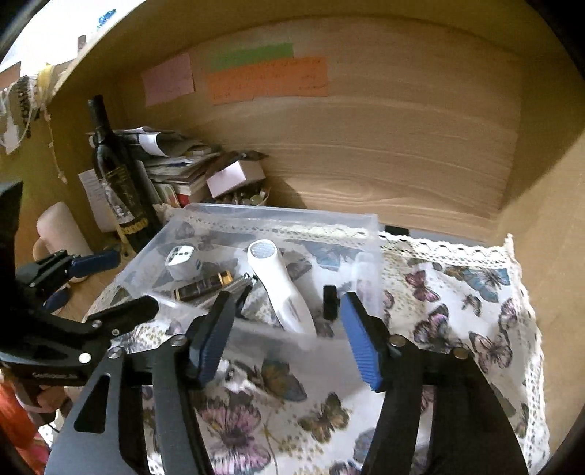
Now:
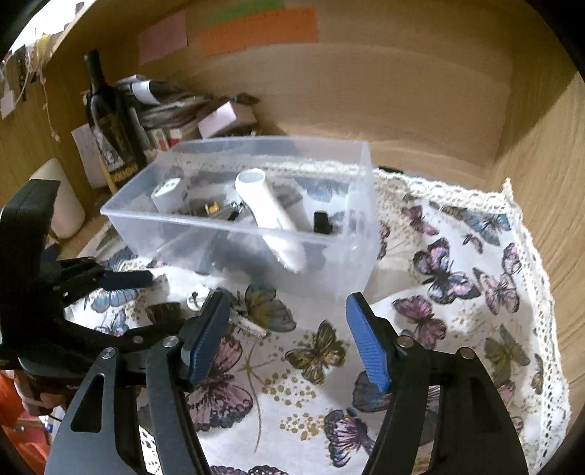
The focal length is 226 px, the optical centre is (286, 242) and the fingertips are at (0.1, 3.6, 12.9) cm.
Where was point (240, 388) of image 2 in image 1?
[260, 447]
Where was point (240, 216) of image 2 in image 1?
[253, 289]
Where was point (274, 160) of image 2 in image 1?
[283, 224]
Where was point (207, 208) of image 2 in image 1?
[221, 278]
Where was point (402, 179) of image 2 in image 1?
[407, 241]
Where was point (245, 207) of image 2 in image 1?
[258, 280]
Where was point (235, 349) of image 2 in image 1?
[254, 415]
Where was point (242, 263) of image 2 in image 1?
[257, 338]
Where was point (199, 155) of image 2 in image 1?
[210, 215]
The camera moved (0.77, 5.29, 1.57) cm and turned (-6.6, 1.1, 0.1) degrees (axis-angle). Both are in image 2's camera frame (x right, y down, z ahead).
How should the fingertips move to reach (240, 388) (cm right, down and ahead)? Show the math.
Match in image 1: (260, 447)
Lens distortion: too large to triangulate
Depth by eye ≈ 13.2 cm
Right of the camera ≈ -3.2 cm
Down from the camera ≈ 10.2 cm
Offset = (right, down, depth) - fingertips = (-3.2, 10.2, 13.2) - (0.1, 3.6, 12.9) = (-3.3, 6.6, 0.3) cm
Would closing now pinch that exact spot? no
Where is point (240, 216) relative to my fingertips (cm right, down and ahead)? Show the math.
Match in image 1: (253, 289)
Lens distortion: small
Corrected for the turn = (253, 289) rotated by (6.6, -1.1, -0.1) degrees = (249, 263)
Parallax in y = 263 - 216 = 47 px
Pixels from centre = 263 - 242 = 21 px
Depth = (focal length × move down - pixels from centre × move ahead) / parallax = (226 × 5.29 - 21 × 1.57) / 47 = (1195.54 - 32.97) / 47 = 1162.57 / 47 = 24.7 cm
Right of the camera = (x - centre x) × depth / focal length = (240 - 286) × 24.7 / 226 = -5.0 cm
Down from the camera = (y - centre y) × depth / focal length = (216 - 242) × 24.7 / 226 = -2.8 cm
Offset = (right, down, depth) - fingertips = (-5.0, -2.8, 24.7) - (0.1, 3.6, 12.9) = (-5.1, -6.4, 11.8) cm
Would closing now pinch that exact spot? no
